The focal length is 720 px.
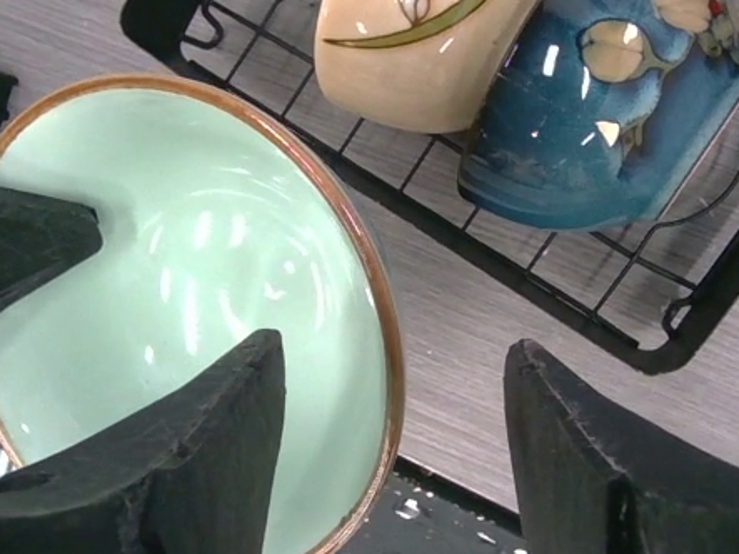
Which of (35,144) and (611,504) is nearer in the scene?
(611,504)

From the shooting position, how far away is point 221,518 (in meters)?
0.096

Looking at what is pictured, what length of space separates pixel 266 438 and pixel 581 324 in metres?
0.225

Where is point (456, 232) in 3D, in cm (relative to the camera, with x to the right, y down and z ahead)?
(4.0, -2.0, 32.6)

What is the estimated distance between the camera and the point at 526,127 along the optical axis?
225 millimetres

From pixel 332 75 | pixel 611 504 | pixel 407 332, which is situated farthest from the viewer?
pixel 407 332

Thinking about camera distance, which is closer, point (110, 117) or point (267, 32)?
point (110, 117)

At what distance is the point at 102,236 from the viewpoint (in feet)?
0.628

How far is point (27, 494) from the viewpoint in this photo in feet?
0.231

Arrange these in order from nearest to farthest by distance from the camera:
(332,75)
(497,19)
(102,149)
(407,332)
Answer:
(102,149)
(497,19)
(332,75)
(407,332)

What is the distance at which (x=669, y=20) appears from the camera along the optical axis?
0.695 ft

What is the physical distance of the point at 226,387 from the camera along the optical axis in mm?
111

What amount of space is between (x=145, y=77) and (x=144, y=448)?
0.091 m

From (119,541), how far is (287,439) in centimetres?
12.0

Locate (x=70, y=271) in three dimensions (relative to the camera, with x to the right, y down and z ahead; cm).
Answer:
(-7.9, -0.2, 19.6)

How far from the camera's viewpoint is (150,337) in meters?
0.201

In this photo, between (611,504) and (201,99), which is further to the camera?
(201,99)

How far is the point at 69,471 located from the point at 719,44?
0.727ft

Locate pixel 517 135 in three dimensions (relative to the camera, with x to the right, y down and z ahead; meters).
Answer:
(0.048, -0.045, 0.228)

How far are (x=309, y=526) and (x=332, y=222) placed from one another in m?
0.068

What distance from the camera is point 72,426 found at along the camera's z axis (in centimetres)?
19.2

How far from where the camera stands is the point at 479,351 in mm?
363

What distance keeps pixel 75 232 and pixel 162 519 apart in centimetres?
12.8
